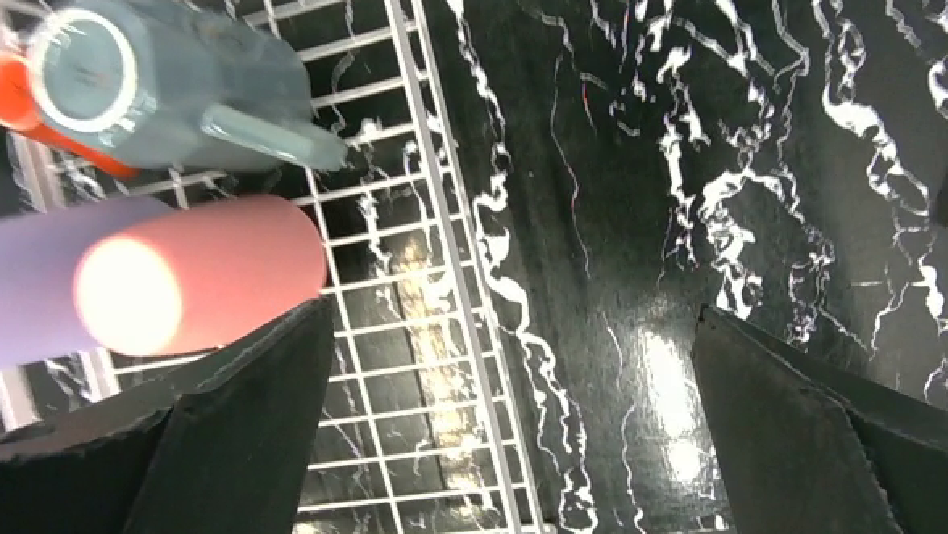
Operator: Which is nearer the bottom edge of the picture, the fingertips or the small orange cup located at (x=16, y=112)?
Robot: The fingertips.
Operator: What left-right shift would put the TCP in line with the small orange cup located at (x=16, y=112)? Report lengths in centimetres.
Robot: Left: 25.5 centimetres.
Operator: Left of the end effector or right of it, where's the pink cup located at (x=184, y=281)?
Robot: Left.
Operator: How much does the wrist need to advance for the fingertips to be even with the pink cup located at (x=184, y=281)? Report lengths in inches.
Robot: 3.0 inches.
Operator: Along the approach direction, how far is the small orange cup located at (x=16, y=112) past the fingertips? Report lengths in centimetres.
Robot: 17.7 centimetres.
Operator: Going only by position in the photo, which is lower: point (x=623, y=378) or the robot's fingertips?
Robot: Point (x=623, y=378).
